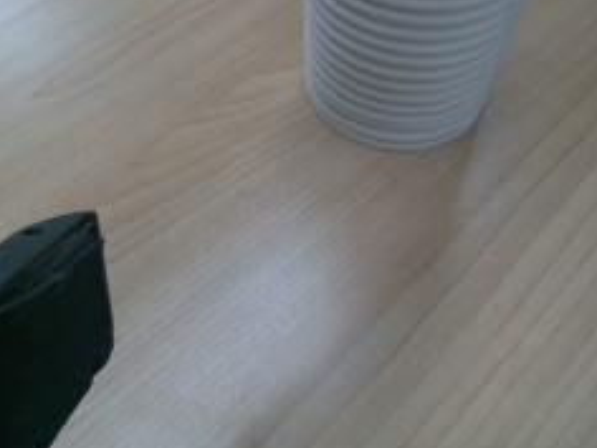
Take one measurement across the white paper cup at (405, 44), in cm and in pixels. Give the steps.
Real size: about 6.7 cm
Edge pixels: (304, 44), (507, 44)
Apparent size = 507 - 304 = 203 px
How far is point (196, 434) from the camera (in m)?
0.16
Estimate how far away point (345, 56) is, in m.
0.17
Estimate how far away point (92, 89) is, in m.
0.22
